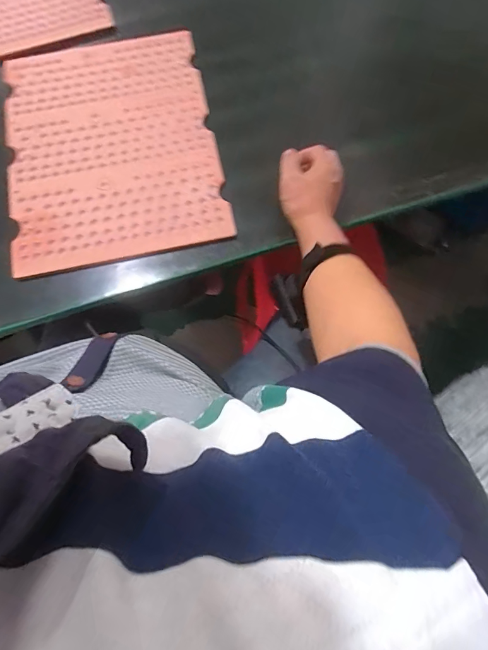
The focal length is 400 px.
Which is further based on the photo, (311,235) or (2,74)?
(2,74)

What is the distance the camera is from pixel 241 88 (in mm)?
625

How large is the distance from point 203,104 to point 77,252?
293 millimetres

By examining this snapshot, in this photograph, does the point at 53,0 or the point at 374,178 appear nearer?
the point at 374,178

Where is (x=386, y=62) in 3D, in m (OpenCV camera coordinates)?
(0.267, -0.495, 0.743)

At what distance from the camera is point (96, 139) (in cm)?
58.2

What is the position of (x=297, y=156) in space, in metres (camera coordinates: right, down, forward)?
(0.070, -0.222, 0.523)

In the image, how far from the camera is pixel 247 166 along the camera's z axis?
57.9cm

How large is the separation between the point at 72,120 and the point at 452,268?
1254 mm

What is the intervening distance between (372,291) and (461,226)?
45.53 inches

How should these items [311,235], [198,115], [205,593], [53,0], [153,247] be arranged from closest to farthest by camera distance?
1. [205,593]
2. [311,235]
3. [153,247]
4. [198,115]
5. [53,0]

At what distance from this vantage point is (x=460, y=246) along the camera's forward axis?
1.36 metres

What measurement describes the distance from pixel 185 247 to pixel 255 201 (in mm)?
117

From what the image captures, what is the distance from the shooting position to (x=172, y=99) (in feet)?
1.99

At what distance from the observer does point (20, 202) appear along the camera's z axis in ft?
1.80

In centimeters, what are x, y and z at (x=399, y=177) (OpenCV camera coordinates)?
(22.1, -21.2, 56.7)

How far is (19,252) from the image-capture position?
1.743 feet

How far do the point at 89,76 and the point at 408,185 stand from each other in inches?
20.13

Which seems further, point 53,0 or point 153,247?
point 53,0

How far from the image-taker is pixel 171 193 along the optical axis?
1.835 feet

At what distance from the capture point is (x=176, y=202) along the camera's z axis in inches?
21.84

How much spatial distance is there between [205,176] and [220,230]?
86 mm

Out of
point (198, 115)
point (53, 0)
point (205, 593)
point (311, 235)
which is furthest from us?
point (53, 0)
